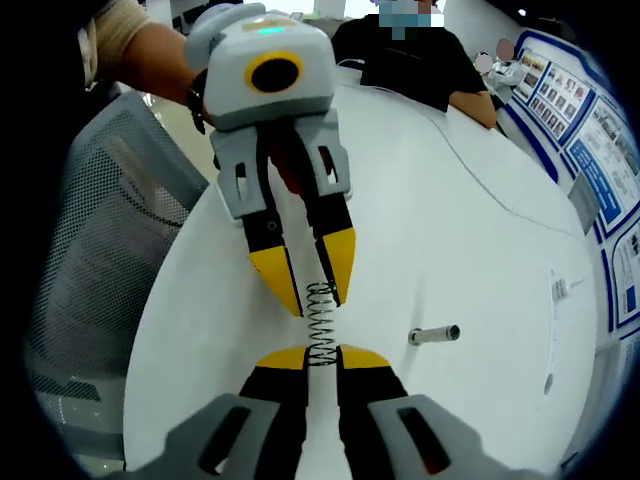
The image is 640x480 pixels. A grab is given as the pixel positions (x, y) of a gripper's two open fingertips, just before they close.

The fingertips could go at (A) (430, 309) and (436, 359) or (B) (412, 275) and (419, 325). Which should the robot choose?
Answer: A

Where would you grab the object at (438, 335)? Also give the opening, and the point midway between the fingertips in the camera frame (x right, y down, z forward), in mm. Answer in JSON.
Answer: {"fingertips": [[430, 315], [431, 355]], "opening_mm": 34, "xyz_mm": [87, 72, 143]}

